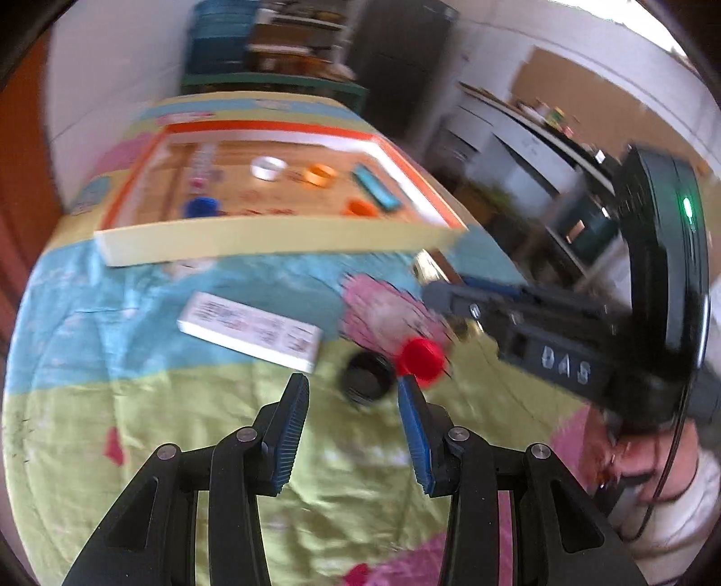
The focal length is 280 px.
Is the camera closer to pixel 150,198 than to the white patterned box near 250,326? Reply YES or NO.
NO
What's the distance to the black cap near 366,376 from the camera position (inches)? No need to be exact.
~6in
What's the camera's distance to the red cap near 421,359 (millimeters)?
~158mm
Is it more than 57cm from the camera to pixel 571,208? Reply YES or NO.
YES
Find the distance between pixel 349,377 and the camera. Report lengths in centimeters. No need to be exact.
~14cm
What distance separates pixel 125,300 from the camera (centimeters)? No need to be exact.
~13cm
